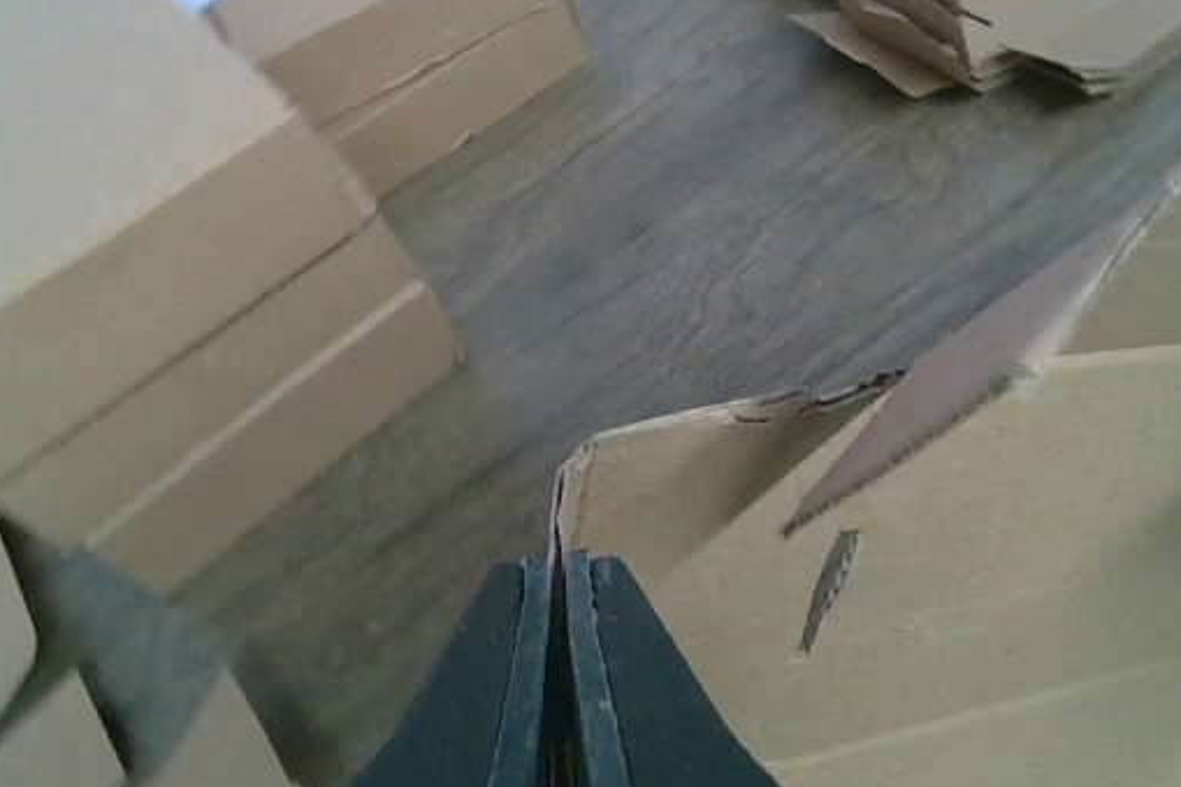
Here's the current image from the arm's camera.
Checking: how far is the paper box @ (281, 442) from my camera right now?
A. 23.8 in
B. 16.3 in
B

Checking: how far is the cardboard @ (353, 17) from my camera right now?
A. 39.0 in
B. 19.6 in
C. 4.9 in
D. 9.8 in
B

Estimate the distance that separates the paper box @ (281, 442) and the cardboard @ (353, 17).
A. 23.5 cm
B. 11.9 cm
A

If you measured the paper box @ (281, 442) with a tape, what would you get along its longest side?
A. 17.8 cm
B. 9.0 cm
A

